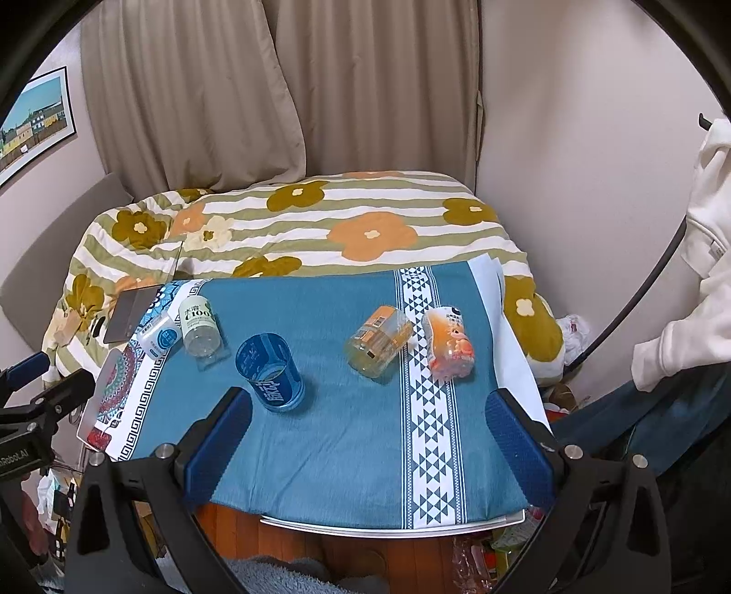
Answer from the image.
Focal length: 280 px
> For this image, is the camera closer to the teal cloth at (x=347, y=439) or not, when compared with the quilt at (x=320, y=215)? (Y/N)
Y
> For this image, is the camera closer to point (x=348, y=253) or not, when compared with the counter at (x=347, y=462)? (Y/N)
N
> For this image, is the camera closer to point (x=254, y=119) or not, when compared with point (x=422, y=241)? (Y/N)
N
